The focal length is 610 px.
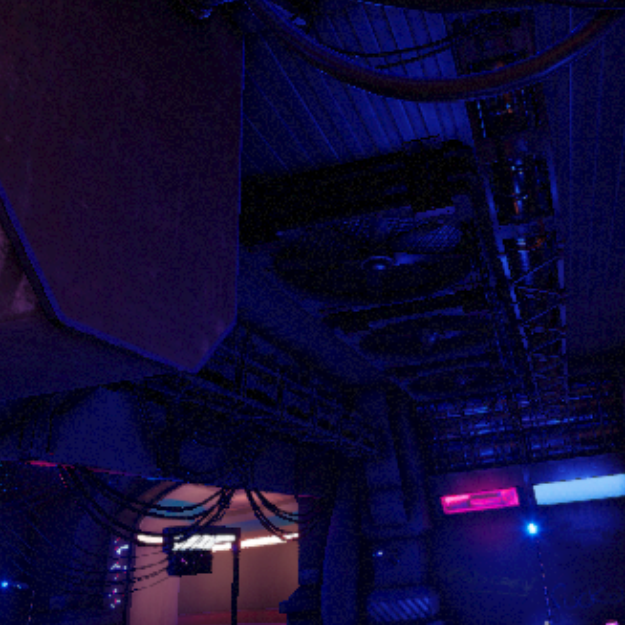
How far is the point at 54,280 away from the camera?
4585 millimetres

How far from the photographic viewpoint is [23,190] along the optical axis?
4434 mm

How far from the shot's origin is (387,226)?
12361mm

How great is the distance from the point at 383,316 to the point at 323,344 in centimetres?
594

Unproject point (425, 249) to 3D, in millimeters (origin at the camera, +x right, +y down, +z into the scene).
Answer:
(2719, -1530, 14194)

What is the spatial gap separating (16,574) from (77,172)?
1532 inches

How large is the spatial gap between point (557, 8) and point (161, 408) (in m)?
16.1

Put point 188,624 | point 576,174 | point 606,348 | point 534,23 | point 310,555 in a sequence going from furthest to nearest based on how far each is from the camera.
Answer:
point 188,624 > point 310,555 > point 606,348 > point 576,174 > point 534,23

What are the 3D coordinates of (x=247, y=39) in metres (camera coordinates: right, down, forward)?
(-0.92, -4.06, 8.96)

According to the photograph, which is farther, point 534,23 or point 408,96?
point 534,23

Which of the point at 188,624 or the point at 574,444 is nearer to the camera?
the point at 574,444

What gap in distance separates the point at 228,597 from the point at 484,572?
176ft

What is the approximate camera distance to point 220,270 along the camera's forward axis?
22.4 feet

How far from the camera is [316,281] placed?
15343mm

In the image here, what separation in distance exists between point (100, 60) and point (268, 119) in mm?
5566

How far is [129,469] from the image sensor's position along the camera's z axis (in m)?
18.3

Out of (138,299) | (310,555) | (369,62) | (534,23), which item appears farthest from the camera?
(310,555)

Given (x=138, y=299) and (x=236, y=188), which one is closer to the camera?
(x=138, y=299)

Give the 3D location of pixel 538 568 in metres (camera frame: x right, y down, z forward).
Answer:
(10.86, 12.09, 28.97)

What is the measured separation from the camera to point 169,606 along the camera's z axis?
1899 inches

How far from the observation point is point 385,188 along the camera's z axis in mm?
11206

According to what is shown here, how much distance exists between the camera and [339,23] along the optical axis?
28.3 ft

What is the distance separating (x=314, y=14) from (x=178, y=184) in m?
2.81
